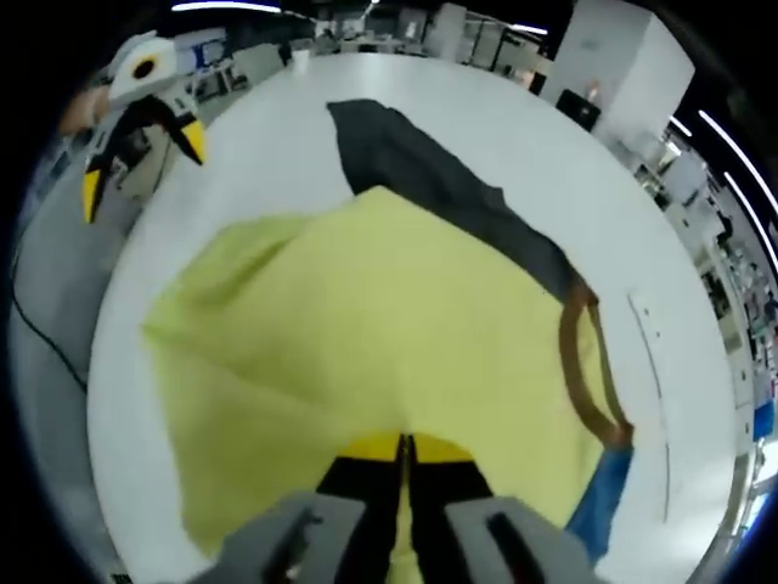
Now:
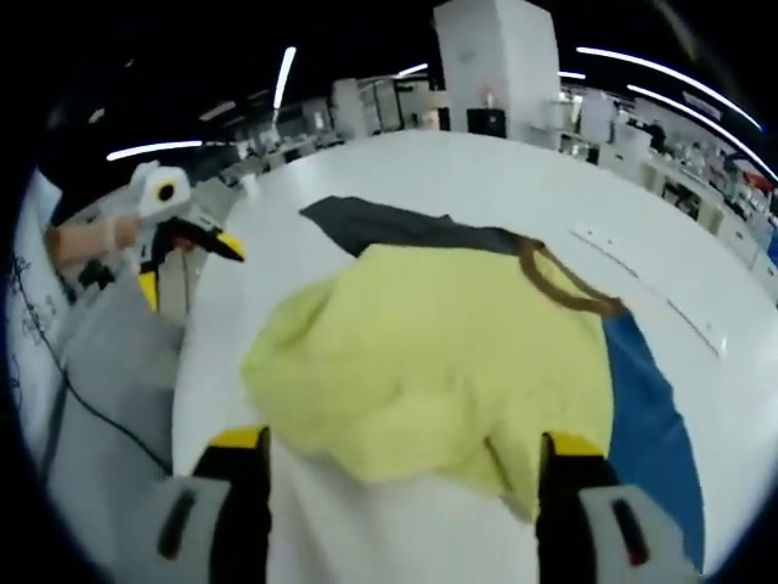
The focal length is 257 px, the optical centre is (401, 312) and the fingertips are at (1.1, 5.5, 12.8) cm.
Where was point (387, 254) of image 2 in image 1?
[393, 208]
